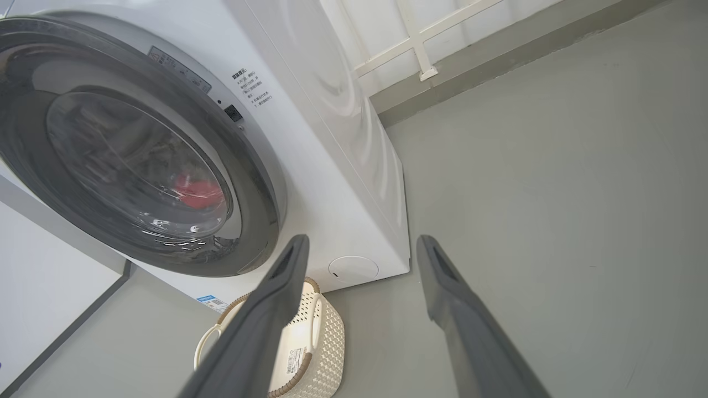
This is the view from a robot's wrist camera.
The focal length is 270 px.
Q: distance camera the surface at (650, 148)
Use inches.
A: about 19.3 in
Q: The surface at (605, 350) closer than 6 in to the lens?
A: no
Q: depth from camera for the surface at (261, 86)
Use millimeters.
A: about 330 mm
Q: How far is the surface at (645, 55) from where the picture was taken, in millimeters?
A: about 654 mm
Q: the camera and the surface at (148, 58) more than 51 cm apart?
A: no
